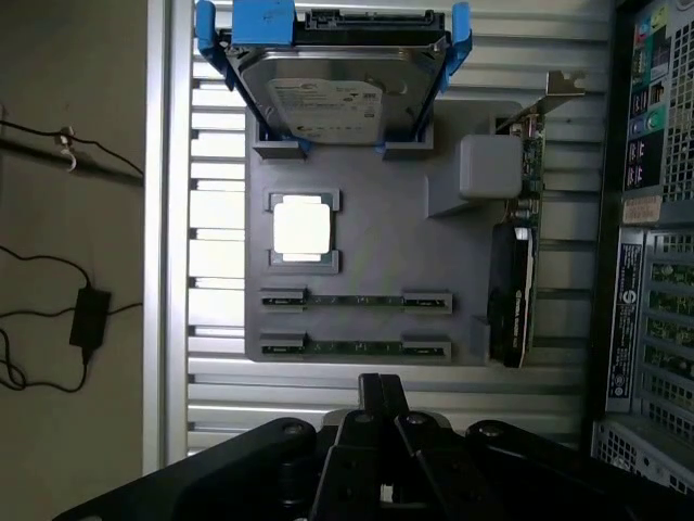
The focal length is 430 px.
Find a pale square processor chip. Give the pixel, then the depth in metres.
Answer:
(301, 228), 0.323 metres

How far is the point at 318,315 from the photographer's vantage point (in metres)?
0.339

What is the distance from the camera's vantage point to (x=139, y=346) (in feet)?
3.935

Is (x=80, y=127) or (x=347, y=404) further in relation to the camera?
(x=80, y=127)

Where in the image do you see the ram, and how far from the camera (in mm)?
[357, 347], 339 mm

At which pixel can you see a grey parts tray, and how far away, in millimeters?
[380,250], 336 millimeters

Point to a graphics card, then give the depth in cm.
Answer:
[512, 282], 26.5 cm

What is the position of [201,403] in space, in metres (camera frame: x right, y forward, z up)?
(-0.120, 0.353, -0.114)

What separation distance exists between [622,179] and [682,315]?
0.106 m

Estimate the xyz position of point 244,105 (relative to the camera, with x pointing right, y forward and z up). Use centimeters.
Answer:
(-8.2, 34.2, 12.8)

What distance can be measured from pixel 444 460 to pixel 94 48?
1.459 m

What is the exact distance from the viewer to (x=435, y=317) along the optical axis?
1.105 ft

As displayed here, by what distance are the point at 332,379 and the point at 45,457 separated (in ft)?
4.325

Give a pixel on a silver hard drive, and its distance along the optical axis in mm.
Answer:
(331, 91), 227 mm

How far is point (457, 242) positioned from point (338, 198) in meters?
0.099

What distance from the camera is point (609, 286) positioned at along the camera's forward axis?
1.062ft

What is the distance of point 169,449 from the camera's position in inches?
13.95

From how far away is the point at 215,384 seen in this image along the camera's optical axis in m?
0.351

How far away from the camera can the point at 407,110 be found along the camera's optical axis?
25.5 centimetres

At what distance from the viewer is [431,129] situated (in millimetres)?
296

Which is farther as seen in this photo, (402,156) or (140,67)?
(140,67)

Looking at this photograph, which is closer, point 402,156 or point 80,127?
point 402,156
